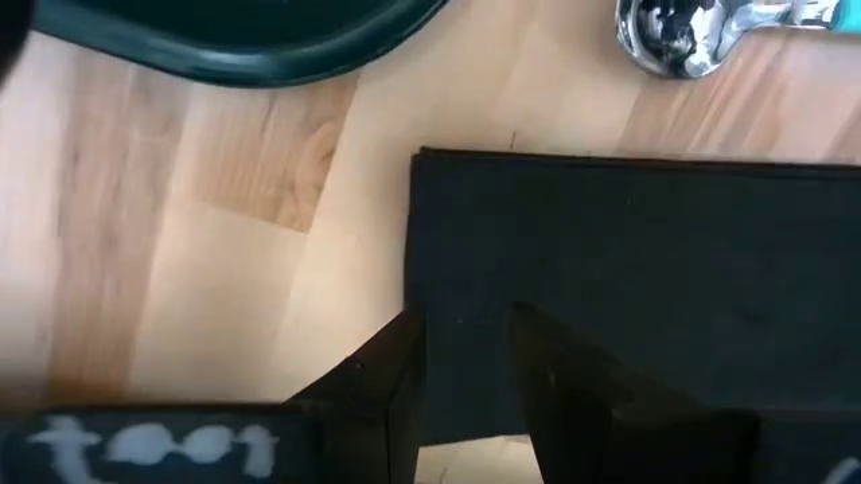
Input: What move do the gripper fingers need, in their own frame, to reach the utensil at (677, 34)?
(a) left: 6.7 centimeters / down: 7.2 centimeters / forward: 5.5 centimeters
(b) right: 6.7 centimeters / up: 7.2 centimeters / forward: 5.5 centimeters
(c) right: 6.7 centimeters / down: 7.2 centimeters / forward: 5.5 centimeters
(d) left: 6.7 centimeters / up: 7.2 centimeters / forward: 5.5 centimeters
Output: b
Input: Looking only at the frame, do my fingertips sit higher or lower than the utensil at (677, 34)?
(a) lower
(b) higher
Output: a
